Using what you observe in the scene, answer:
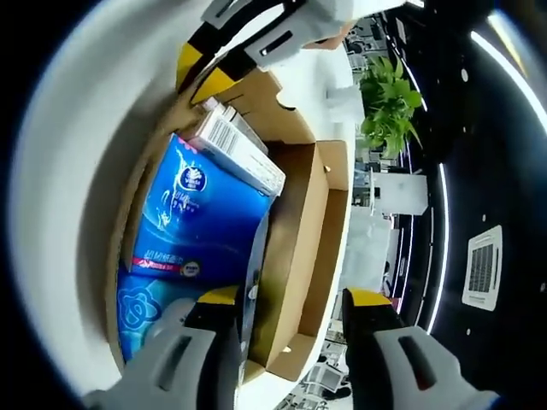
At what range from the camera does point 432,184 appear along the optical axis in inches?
143.86

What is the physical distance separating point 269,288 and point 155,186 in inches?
5.84

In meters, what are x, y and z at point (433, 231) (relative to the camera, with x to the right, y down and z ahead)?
(3.798, 0.607, 3.440)

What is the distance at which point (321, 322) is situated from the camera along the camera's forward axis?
0.918 ft

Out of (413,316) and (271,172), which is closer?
(271,172)

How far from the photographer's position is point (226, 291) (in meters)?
0.10

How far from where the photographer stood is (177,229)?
107 millimetres

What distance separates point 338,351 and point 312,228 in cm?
386.2

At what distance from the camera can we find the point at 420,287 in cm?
341.9

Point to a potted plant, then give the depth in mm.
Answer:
(389, 90), 377 mm

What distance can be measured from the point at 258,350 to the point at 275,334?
0.03 metres

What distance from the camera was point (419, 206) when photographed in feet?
13.54

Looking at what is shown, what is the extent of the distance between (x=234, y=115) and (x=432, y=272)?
4.95 metres

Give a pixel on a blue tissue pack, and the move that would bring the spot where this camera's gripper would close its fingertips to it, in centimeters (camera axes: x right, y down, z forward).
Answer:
(193,221), offset (-7.9, -4.6, -0.9)

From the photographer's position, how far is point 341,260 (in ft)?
2.81

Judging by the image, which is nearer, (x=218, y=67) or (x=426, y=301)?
(x=218, y=67)

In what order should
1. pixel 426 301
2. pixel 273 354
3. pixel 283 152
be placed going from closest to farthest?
pixel 273 354, pixel 283 152, pixel 426 301

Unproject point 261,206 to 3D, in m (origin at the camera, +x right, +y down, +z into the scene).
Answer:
(-0.025, -0.002, 0.188)

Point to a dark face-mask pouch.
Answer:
[252,290]

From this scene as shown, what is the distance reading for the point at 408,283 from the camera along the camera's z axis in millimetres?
3968

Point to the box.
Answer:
[303,205]
